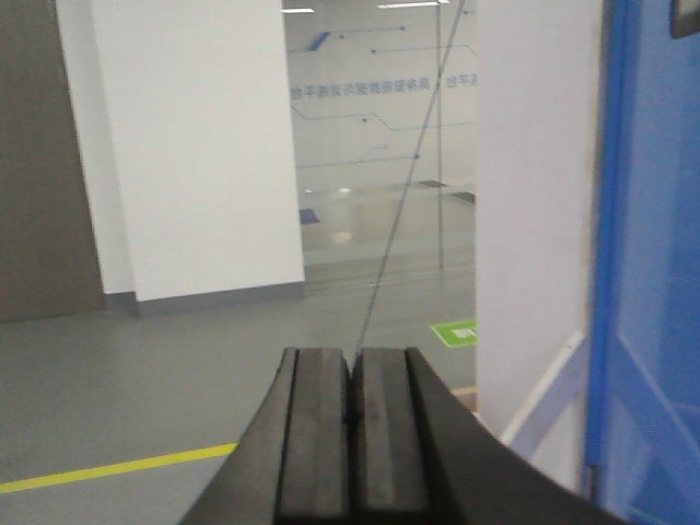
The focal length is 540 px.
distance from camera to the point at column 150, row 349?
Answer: 108.1 in.
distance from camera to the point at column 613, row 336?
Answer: 44.9 in.
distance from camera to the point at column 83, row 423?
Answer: 83.3 in.
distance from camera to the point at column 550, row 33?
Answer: 48.6 in.
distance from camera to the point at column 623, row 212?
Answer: 42.0 in.
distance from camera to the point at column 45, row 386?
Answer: 96.5 in.
